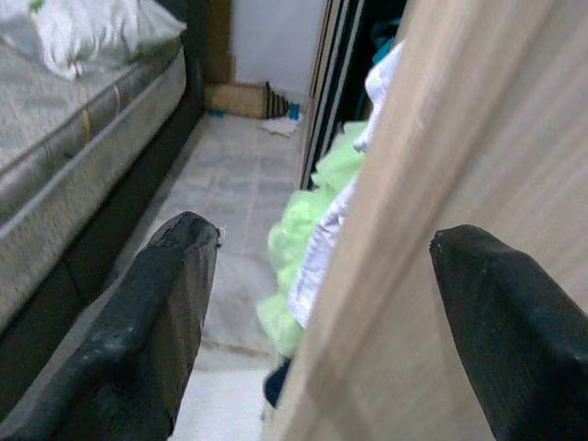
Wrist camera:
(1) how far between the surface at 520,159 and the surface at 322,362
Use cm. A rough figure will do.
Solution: 10 centimeters.
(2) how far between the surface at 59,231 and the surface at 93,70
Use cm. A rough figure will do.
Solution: 44 centimeters.
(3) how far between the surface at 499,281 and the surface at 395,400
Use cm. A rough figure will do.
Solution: 11 centimeters.
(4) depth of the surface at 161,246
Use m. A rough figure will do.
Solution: 0.08 meters.
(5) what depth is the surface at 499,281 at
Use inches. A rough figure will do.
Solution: 3 inches.
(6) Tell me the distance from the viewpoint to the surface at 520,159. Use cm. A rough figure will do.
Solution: 9 centimeters.
